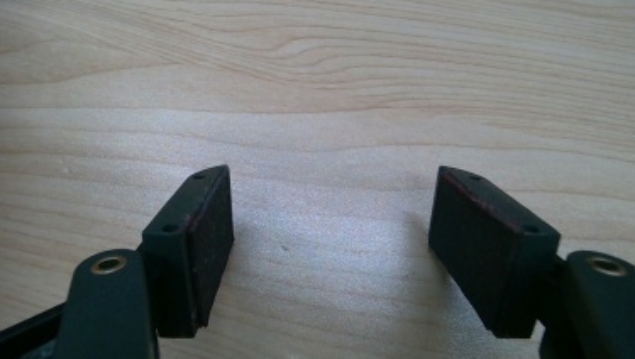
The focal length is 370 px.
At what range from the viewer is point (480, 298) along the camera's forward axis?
7.7 centimetres

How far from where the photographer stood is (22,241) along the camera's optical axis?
0.104m

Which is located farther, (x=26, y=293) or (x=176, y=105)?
(x=176, y=105)

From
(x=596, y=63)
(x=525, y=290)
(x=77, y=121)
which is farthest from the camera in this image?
(x=596, y=63)

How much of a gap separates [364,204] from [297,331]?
43mm

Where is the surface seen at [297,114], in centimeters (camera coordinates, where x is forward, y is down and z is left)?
(13.2, -2.3, 0.7)

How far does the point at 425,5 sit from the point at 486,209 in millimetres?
122

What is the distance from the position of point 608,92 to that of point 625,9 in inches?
2.18

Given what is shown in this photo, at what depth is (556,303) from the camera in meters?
0.066

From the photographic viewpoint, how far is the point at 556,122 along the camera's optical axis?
137 millimetres

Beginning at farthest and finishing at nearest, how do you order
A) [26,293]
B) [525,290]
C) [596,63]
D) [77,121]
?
[596,63], [77,121], [26,293], [525,290]

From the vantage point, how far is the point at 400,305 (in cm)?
10.2

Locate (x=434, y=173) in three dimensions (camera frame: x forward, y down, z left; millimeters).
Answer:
(123, -2, -38)

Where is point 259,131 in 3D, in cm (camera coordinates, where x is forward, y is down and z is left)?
(12.8, -1.7, 2.0)

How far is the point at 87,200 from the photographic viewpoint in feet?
0.366

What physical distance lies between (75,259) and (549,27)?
0.656ft

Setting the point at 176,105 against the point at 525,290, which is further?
the point at 176,105

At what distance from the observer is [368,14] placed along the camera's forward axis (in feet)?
0.525

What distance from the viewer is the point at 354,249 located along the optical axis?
109 mm

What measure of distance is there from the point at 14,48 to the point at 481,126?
184 millimetres

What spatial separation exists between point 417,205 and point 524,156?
44mm

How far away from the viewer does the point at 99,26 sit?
0.150 meters

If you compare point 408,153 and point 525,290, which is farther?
point 408,153
